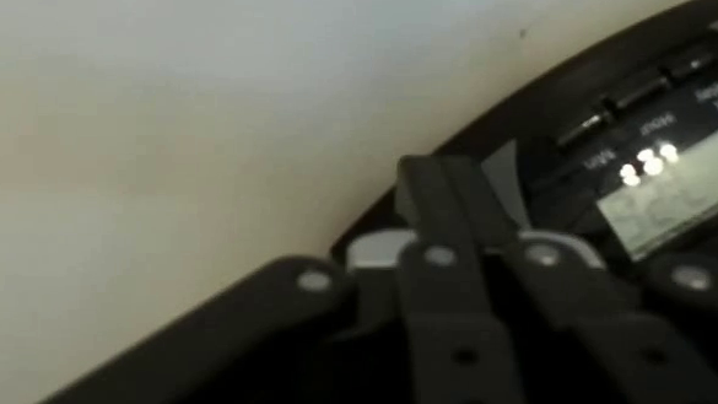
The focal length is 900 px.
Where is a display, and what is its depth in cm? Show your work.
Location: (680, 183)
Endpoints: (667, 142), (709, 214)
Span in the image = √((709 − 667)² + (214 − 142)²) = 83 px
Real span ≈ 1.5 cm
Distance = focal length × real span / span in the image = 900 × 1.5 / 83 = 16.3 cm
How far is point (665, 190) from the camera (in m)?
0.169
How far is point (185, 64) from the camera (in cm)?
16.6
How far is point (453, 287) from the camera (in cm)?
11.8
